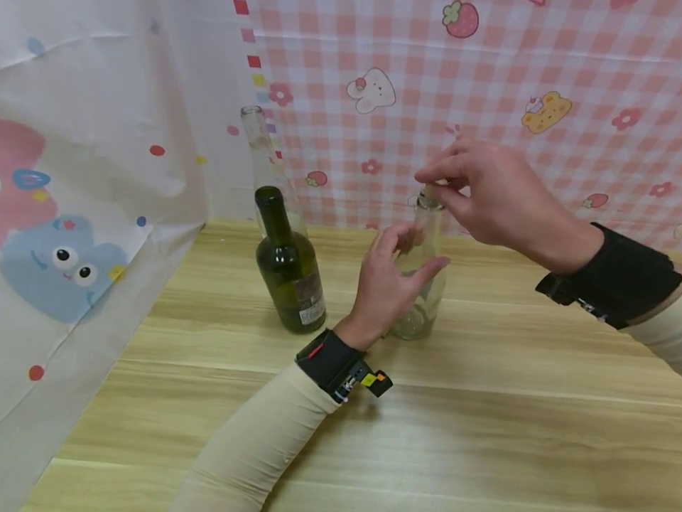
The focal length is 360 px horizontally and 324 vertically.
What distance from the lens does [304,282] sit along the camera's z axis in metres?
0.482

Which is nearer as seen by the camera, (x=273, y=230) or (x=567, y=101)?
(x=273, y=230)

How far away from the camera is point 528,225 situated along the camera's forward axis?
25.1cm

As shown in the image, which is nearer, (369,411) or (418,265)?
(418,265)

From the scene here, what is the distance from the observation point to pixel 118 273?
0.577 metres

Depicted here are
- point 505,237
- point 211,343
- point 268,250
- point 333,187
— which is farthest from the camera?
point 333,187

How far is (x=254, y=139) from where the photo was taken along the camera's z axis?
496 millimetres

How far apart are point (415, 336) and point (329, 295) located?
0.567 ft

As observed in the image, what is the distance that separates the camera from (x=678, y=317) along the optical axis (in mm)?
212

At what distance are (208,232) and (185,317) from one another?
8.36 inches

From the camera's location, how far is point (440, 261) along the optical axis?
416 mm

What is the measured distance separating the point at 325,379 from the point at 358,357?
44mm

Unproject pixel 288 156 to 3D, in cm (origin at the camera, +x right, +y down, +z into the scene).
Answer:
(-9.0, -19.2, 63.6)

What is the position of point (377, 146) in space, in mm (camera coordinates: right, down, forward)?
(62, -203, 593)

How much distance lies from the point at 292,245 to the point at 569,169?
478 millimetres

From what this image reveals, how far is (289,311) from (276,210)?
185mm

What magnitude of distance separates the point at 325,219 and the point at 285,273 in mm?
311

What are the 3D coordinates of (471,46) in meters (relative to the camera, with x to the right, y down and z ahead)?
(0.168, -0.301, 0.440)

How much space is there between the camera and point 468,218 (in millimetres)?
281

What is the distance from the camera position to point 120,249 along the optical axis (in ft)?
1.903

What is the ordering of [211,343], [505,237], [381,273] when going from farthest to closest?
[211,343]
[381,273]
[505,237]

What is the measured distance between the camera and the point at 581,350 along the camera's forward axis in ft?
1.677

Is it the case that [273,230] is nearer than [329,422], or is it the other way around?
[273,230]
